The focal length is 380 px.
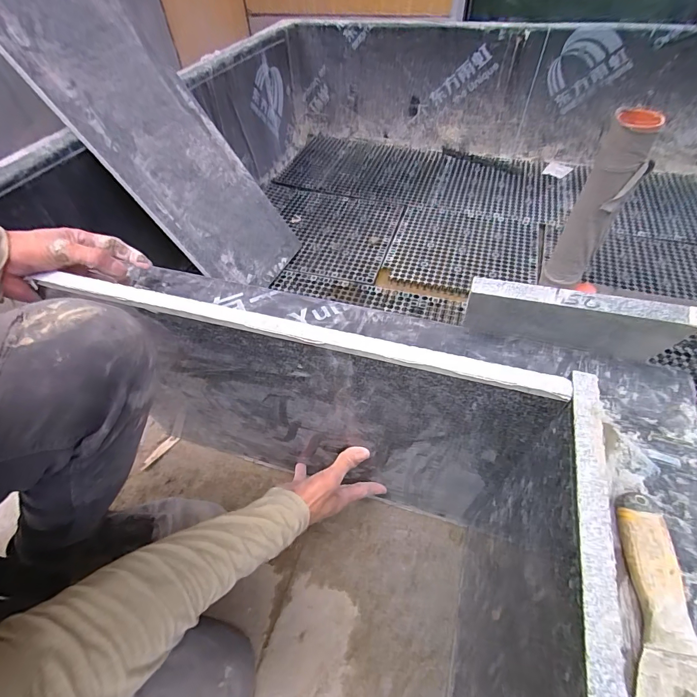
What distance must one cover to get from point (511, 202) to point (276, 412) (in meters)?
1.497

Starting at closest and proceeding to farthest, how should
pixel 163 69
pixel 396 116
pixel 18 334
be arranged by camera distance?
pixel 18 334
pixel 163 69
pixel 396 116

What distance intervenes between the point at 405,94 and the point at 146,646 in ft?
6.803

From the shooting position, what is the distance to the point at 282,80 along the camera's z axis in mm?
1747

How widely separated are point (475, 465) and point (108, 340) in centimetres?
38.7

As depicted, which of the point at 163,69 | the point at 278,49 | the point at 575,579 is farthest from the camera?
the point at 278,49

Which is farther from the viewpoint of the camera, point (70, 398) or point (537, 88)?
point (537, 88)

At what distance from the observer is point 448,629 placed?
523 mm

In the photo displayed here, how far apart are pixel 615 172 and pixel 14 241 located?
1.063m

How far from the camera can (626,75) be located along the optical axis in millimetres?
1468

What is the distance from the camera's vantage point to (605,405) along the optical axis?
38.0cm

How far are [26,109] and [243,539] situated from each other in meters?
1.541

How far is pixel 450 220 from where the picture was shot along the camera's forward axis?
1489 mm

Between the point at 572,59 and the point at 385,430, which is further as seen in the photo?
the point at 572,59

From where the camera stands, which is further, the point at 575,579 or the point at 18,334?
the point at 18,334

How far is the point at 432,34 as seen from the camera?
1.477 m

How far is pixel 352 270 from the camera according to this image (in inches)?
52.06

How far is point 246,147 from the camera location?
1547 millimetres

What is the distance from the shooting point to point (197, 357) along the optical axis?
1.430 feet

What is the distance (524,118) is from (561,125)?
170 millimetres

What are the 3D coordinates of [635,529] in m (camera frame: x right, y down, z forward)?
(0.221, 0.139, 0.289)

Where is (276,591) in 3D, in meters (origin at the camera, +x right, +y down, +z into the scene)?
(-0.108, 0.367, 0.566)

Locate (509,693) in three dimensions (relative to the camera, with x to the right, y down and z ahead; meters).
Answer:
(0.121, 0.259, 0.282)
